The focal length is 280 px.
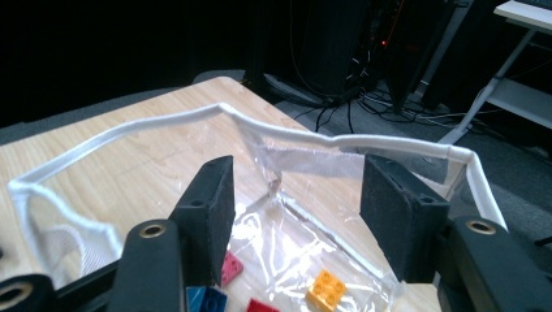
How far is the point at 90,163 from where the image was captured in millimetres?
404

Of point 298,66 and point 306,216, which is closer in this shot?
point 306,216

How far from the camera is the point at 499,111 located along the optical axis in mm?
1705

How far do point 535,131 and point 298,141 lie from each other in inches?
82.79

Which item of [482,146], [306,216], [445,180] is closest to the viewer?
[445,180]

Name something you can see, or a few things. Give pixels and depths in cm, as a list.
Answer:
- orange brick (326,287): 29.6 cm
- white-edged bag (287,137): 20.6 cm

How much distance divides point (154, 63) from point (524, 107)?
1.917 meters

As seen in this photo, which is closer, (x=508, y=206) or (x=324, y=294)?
(x=324, y=294)

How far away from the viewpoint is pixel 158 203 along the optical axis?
0.369 metres

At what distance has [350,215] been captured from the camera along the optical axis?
391mm

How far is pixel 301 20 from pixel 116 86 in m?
0.981

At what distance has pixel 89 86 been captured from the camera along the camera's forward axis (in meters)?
1.284

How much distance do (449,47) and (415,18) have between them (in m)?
0.280

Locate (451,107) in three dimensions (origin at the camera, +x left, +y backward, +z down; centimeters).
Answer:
(-116.0, -185.8, -32.4)

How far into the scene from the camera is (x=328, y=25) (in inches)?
56.99

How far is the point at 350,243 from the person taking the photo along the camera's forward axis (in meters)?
0.357

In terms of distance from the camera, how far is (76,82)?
1.244 meters

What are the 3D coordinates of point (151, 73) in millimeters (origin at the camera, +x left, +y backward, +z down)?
(620, -1413, -415)
